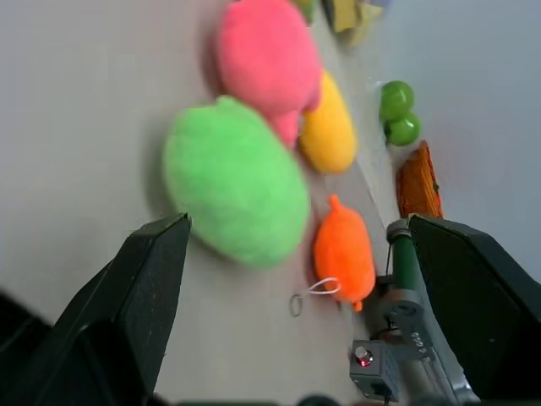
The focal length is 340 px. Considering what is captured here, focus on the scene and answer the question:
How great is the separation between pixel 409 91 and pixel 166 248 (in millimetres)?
675

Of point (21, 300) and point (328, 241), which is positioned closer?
point (21, 300)

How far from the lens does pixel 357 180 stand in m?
0.471

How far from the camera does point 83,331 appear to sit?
2.23 inches

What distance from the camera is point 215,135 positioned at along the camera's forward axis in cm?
16.2

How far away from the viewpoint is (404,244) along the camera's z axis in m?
0.388

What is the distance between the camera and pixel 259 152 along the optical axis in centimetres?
17.2

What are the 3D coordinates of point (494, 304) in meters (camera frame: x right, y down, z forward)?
(0.045, 0.020, 0.066)

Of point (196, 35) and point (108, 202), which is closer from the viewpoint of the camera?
point (108, 202)

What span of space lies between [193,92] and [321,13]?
1.206 ft

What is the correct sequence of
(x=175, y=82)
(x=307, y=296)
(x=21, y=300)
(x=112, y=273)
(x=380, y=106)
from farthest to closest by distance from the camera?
(x=380, y=106), (x=307, y=296), (x=175, y=82), (x=21, y=300), (x=112, y=273)

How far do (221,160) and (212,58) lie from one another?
10.2cm

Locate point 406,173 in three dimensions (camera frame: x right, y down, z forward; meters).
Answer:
(0.306, -0.068, 0.751)

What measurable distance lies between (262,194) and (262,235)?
2.2 cm

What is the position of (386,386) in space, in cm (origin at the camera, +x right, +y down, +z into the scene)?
(11.5, 18.2, 32.5)

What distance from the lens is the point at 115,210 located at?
5.66 inches

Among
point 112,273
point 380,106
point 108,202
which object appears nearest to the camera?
point 112,273

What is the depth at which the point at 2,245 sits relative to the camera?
0.354 feet

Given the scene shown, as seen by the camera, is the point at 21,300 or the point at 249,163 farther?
the point at 249,163

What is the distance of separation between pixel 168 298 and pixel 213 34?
0.202m

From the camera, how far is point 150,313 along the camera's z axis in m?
0.071

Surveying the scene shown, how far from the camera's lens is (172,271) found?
3.45 inches

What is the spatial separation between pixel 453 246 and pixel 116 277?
0.077m
